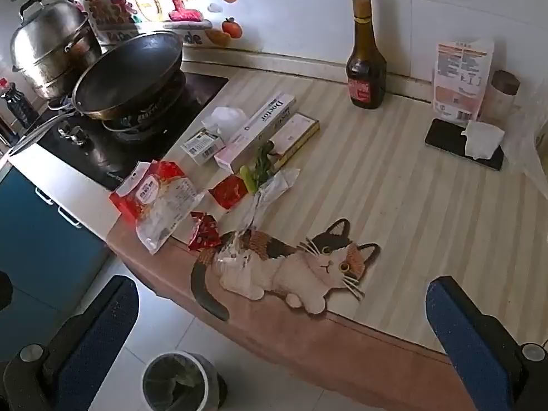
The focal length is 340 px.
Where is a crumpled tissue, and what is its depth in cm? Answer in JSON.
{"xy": [224, 117], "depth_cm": 71.9}
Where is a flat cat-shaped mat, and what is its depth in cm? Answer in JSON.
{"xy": [285, 265], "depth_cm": 51.2}
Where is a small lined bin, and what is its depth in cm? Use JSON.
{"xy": [179, 384], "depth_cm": 97.0}
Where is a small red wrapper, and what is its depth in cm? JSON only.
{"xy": [205, 234], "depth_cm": 55.5}
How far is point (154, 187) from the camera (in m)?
0.629
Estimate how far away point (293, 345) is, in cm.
43.3
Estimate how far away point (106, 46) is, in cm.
110.4
